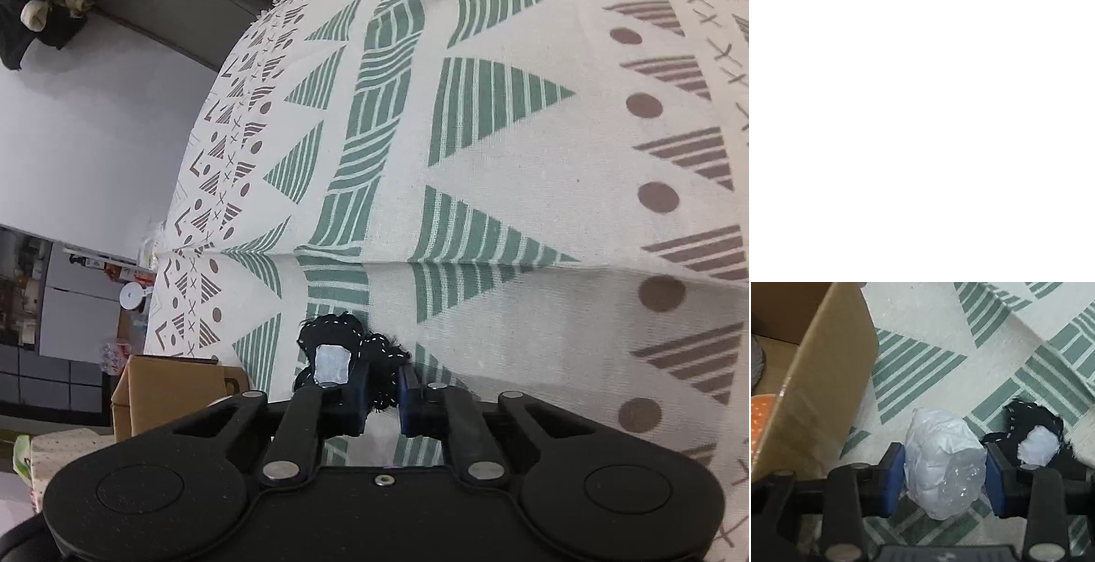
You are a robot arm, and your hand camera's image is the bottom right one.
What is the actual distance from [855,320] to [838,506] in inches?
4.15

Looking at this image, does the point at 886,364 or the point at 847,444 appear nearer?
the point at 847,444

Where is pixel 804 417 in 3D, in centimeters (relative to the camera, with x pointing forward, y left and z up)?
(13.6, 4.8, 0.1)

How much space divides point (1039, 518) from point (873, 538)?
13.2 centimetres

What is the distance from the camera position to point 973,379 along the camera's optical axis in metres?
0.224

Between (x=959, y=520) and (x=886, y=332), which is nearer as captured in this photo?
(x=959, y=520)

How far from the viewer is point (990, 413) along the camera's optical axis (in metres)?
0.214

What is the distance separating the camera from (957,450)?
0.455ft

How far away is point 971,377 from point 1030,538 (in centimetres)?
16.5

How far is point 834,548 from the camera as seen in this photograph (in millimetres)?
67

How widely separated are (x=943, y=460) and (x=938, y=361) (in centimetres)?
10.5

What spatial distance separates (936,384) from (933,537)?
9.5 centimetres

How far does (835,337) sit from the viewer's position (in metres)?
0.146

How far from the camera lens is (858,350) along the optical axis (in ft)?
0.574

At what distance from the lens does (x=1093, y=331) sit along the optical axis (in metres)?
0.235

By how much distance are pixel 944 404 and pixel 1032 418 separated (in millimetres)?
55

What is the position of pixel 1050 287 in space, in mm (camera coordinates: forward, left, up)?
(253, -104, 107)

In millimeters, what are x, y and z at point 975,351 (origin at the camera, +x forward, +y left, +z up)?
(229, -36, 47)

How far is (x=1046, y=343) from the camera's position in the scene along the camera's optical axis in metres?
0.214

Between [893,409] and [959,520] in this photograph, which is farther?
[893,409]

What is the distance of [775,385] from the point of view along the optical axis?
21.6cm
